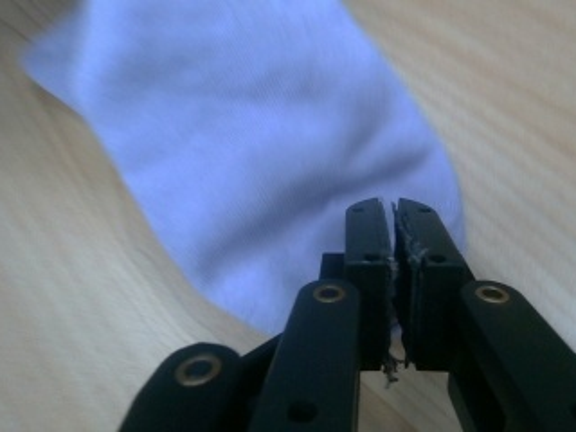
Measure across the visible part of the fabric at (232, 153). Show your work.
Actual size ≈ 9.9 cm
Edge pixels: (148, 219), (372, 46)
Size in the image = √((372 − 148)² + (219 − 46)²) = 283 px
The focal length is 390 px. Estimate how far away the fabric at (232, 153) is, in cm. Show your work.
Depth = focal length × actual size / size in the image = 390 × 9.9 / 283 = 13.6 cm
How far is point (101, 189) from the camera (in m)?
0.137
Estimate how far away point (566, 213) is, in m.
0.127
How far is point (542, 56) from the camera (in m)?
0.152
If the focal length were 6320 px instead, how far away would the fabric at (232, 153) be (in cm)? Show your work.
Depth = focal length × actual size / size in the image = 6320 × 9.9 / 283 = 221.1 cm
